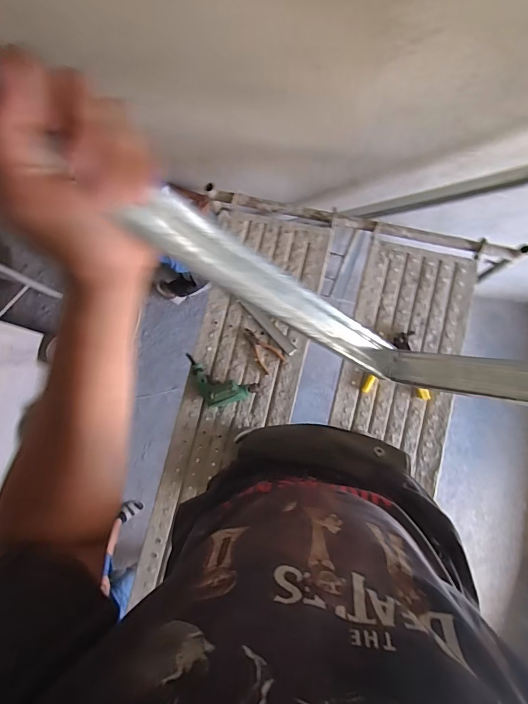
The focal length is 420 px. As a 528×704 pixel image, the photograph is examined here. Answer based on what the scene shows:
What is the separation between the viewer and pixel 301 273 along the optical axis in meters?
1.580

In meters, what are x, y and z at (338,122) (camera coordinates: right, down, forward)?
(0.296, -0.915, 1.659)

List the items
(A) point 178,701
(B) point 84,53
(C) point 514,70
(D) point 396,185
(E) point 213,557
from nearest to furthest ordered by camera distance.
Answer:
1. (A) point 178,701
2. (E) point 213,557
3. (C) point 514,70
4. (B) point 84,53
5. (D) point 396,185

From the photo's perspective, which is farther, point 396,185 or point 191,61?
point 396,185

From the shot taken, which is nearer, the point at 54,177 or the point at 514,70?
the point at 54,177

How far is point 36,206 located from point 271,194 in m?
1.828

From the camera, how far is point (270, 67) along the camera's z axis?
1560mm

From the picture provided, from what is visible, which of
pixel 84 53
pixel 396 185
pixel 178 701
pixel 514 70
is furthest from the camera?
pixel 396 185

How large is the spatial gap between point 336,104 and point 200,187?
0.683 metres

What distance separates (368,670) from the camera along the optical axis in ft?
0.815

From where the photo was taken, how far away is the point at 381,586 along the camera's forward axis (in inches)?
12.80

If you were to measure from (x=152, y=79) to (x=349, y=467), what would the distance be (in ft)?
5.549

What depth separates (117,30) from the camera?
150.8 cm

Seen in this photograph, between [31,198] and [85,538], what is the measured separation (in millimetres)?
259

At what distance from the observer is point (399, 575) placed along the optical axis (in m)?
0.342

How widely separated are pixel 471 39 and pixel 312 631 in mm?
1670

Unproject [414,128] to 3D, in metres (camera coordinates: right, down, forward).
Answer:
(0.593, -0.878, 1.634)

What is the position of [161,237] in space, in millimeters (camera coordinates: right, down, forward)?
(-68, -75, 274)

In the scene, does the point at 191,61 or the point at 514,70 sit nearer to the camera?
the point at 514,70

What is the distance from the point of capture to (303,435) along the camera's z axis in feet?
1.946

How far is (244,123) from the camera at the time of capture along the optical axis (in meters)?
1.714

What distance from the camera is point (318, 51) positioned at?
147.7 centimetres

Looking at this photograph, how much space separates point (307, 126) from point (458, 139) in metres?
0.598
